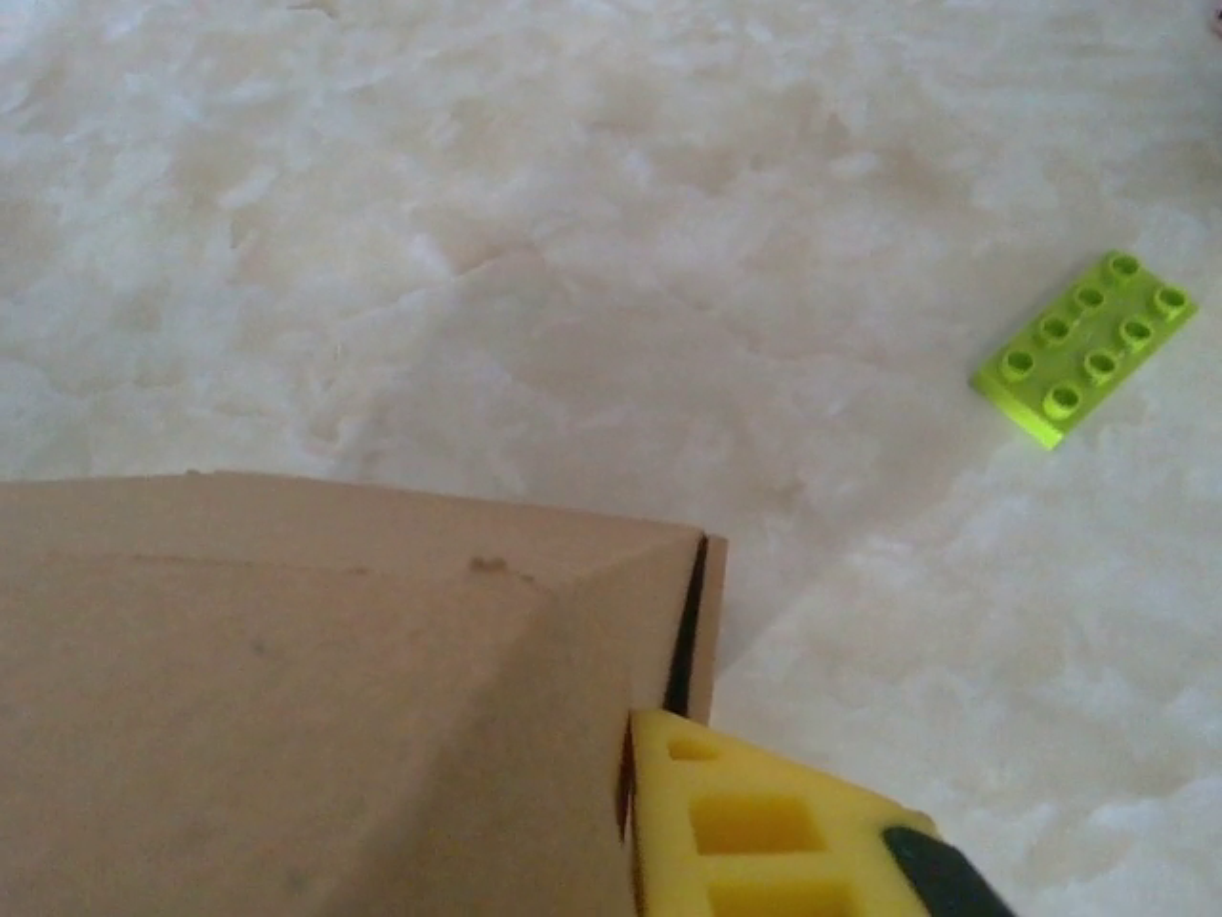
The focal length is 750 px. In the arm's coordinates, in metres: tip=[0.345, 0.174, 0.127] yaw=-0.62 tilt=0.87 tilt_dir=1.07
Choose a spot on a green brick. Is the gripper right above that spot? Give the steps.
Green brick: pixel (1104, 325)
Where the gripper would land: (677, 773)
Offset right in the picture ≈ 0.135 m
Offset up in the picture ≈ 0.124 m
Picture right, in the arm's axes = (cos(yaw), sin(yaw)) = (cos(-0.62), sin(-0.62)) = (0.814, -0.581)
Picture up, in the arm's axes = (-sin(yaw), cos(yaw)) = (0.581, 0.814)
Move = offset right × picture right + offset up × picture up = 0.135 × (0.814, -0.581) + 0.124 × (0.581, 0.814) = (0.182, 0.023) m
Target = tip + move = (0.345, 0.174) + (0.182, 0.023) = (0.527, 0.197) m
Length of the move = √(0.182² + 0.023²) = 0.183 m
Lined up (within 0.02 m)? 0.183 ≥ 0.02, so no
